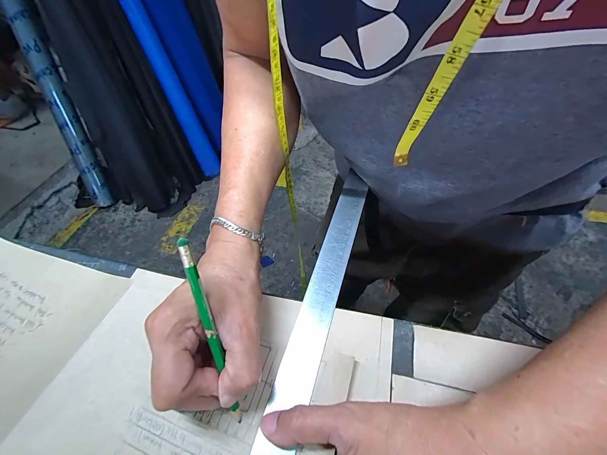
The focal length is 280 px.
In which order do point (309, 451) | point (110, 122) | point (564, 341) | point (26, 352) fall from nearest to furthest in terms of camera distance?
point (564, 341) → point (309, 451) → point (26, 352) → point (110, 122)

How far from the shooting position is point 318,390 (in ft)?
0.694

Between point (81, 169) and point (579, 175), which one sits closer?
point (579, 175)

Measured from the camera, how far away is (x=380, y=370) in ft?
0.704

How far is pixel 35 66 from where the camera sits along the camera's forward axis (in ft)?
4.549

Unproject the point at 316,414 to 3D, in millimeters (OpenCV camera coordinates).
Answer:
(9, 122, 180)

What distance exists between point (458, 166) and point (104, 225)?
1.956 meters

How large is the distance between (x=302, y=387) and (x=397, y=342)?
0.275 ft

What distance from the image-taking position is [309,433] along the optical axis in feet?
0.576

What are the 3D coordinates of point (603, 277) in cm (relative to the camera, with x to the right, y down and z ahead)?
(125.0, 20.9, 114.7)

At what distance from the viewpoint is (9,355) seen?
10.03 inches

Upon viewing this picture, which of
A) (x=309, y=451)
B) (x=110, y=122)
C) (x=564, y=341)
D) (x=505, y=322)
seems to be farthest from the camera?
(x=110, y=122)

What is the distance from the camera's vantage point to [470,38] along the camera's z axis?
0.503ft

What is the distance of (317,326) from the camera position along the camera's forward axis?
241 millimetres

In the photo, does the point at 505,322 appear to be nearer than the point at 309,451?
No

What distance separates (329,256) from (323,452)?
156 mm

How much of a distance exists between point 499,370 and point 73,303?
38.5 centimetres

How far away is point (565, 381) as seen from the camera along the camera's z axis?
14.1cm

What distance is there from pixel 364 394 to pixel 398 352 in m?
0.042

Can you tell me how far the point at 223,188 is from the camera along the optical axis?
0.853 feet

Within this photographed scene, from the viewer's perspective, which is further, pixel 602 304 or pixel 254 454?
pixel 254 454

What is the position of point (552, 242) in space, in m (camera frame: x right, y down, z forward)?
(0.310, 0.018, 0.343)

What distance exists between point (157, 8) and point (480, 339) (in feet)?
6.578
